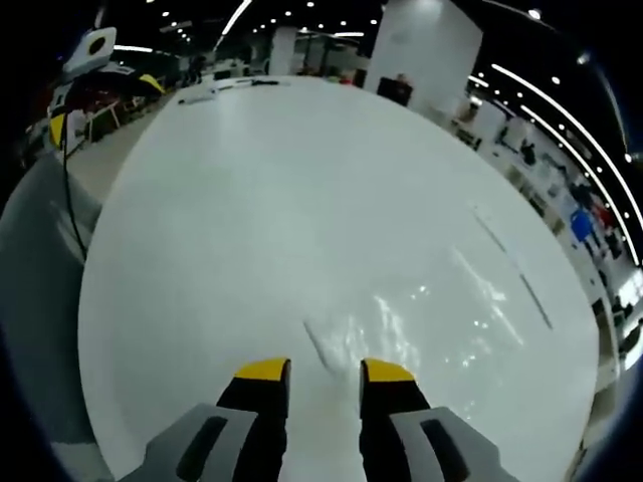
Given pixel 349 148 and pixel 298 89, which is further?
pixel 298 89

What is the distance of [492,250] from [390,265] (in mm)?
214

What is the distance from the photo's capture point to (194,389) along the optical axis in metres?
0.11

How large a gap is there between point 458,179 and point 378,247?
0.36 m

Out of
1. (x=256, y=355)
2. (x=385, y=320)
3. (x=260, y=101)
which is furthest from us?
(x=260, y=101)

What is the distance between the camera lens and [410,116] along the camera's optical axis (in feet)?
2.48

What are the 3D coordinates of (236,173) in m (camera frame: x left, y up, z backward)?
(0.116, 0.111, -0.253)

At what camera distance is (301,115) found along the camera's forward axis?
0.45 metres

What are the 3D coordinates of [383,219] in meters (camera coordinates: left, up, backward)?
(-0.072, 0.043, -0.243)

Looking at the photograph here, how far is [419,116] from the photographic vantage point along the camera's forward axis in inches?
32.74

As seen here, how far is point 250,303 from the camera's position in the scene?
15.5 centimetres

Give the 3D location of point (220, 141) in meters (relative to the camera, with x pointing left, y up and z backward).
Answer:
(0.185, 0.208, -0.311)

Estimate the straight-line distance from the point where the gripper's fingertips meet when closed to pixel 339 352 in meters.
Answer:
0.02

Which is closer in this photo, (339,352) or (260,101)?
(339,352)

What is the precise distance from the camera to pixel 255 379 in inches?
3.05

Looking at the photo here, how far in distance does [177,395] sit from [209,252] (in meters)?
0.13

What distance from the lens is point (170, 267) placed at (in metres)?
0.16

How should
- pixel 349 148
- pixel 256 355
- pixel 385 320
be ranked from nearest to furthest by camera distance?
1. pixel 256 355
2. pixel 385 320
3. pixel 349 148

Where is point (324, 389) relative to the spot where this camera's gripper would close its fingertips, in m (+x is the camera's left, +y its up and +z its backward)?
(0.011, -0.036, 0.002)

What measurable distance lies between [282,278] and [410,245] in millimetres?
144

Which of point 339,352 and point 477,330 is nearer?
point 339,352

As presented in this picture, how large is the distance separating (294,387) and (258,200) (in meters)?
0.19

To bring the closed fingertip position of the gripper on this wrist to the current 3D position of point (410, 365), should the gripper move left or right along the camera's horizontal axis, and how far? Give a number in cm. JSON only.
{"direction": "right", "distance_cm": 5.9}

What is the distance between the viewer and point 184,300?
14.3 cm

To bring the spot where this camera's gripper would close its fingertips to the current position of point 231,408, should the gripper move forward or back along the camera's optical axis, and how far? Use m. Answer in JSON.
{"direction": "back", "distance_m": 0.069}

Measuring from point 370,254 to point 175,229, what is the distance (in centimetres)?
20.4

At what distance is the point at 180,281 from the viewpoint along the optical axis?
152 millimetres
